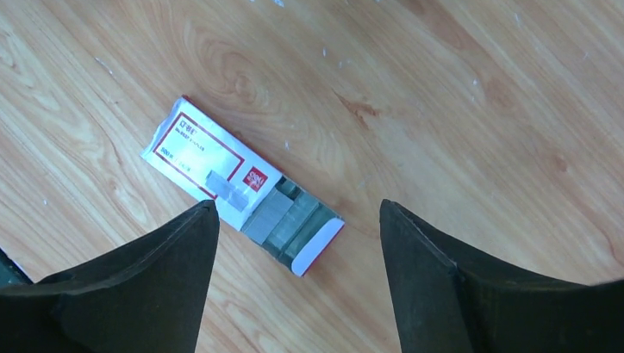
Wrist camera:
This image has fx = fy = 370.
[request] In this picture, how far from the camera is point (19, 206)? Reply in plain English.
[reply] I'd say 0.204 m.
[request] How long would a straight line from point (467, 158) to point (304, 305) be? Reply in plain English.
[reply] Estimated: 0.120 m.
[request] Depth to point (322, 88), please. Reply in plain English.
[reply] Its depth is about 0.200 m.
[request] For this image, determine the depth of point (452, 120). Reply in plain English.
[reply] Approximately 0.201 m.
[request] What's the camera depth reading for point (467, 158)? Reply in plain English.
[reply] Roughly 0.203 m from the viewpoint.
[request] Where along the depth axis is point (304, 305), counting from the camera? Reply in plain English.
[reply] I'd say 0.208 m.
